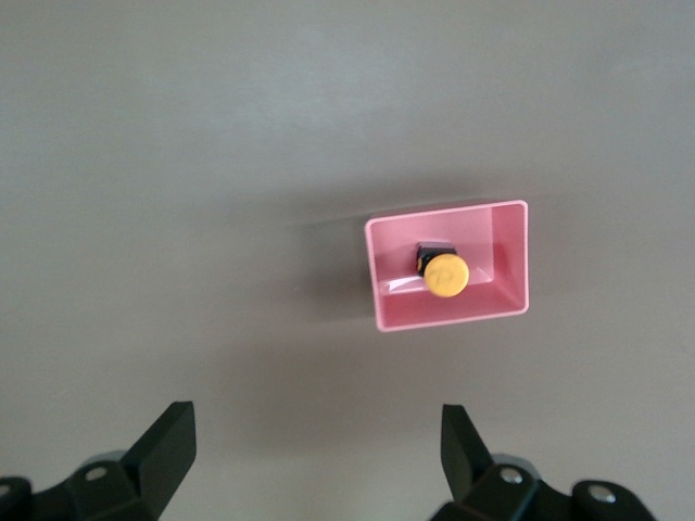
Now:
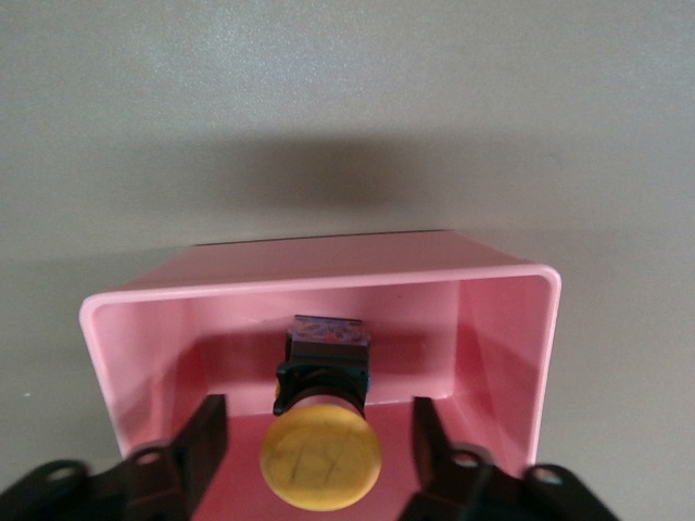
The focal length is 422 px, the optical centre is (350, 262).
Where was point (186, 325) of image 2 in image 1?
[374, 246]
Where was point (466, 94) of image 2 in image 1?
[488, 139]
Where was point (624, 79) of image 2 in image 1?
[556, 126]
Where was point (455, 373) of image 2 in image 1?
[494, 268]
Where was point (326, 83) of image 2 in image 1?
[430, 140]
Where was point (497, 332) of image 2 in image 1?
[509, 235]
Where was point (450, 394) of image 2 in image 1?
[492, 279]
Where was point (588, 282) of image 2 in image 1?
[554, 218]
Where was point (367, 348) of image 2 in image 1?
[454, 248]
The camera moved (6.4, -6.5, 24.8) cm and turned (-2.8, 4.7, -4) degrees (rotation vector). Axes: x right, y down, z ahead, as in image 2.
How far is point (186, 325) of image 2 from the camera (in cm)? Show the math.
Match in image 1: (374, 246)
Lens distortion: small
Without the rotation = (374, 246) rotated by (2.8, -4.7, 4) degrees = (341, 226)
Disparity in x = 341 - 186 = 155 px
Pixels from centre = 341 - 350 = -9 px
Depth = (focal length · move right - pixels from centre · move ahead) / disparity = (422 · 6.4 - (-9) · 24.8) / 155 = (2700.8 - (-223.2)) / 155 = 2924 / 155 = 18.9 cm
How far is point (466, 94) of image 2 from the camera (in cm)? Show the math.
Match in image 1: (488, 139)
Lens distortion: small
Without the rotation = (488, 139) rotated by (2.8, -4.7, 4) degrees = (461, 128)
Disparity in y = 128 - 94 = 34 px
Pixels from centre = 128 - 262 = -134 px
Depth = (focal length · move down - pixels from centre · move ahead) / disparity = (422 · (-6.5) - (-134) · 24.8) / 34 = (-2743 - (-3323.2)) / 34 = 580.2 / 34 = 17.1 cm
